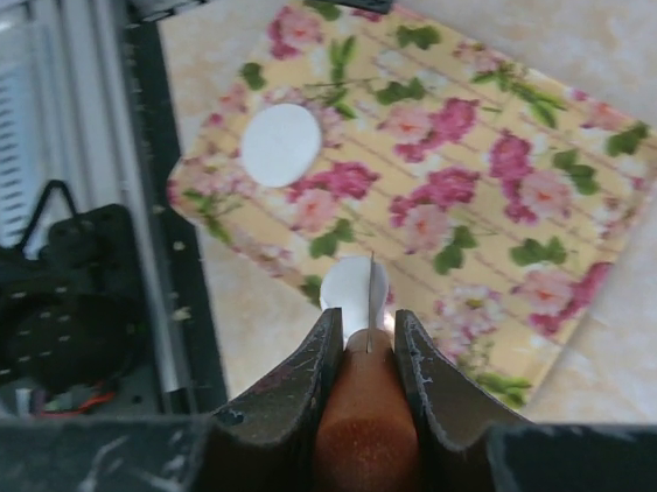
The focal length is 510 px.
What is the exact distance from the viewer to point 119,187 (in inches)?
16.52

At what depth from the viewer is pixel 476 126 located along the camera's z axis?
343mm

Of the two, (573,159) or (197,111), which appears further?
(197,111)

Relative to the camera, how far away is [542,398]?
306mm

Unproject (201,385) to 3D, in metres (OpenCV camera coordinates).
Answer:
(-0.092, 0.103, 0.384)

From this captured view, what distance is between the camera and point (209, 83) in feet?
1.355

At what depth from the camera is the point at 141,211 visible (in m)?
0.411

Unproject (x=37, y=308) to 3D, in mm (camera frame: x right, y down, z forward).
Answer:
(-155, 34, 288)

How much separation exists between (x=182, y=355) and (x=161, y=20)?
288mm

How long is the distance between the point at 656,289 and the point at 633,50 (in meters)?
0.166

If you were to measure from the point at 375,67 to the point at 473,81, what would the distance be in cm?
7.3

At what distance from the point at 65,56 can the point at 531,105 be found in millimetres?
387

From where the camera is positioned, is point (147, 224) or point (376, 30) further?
point (147, 224)

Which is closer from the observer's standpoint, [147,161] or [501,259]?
[501,259]

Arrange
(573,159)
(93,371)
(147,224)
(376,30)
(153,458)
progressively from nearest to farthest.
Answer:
(153,458), (573,159), (93,371), (376,30), (147,224)

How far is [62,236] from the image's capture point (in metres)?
0.413

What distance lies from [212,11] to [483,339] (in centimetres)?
33.6

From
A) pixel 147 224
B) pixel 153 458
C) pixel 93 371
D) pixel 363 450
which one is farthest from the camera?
pixel 147 224

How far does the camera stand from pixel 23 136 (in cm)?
45.0

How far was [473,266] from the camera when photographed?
32.8 cm

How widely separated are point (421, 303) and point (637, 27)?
0.244 metres

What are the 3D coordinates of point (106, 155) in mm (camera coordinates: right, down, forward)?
(-177, -73, 428)

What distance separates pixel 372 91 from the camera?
0.369 metres
